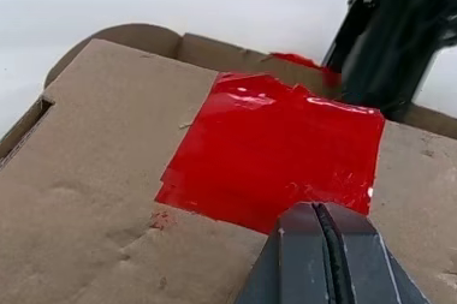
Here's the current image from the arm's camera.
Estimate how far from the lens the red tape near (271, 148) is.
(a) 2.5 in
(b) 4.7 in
(b) 4.7 in
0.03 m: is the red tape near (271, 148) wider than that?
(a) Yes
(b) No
(a) Yes
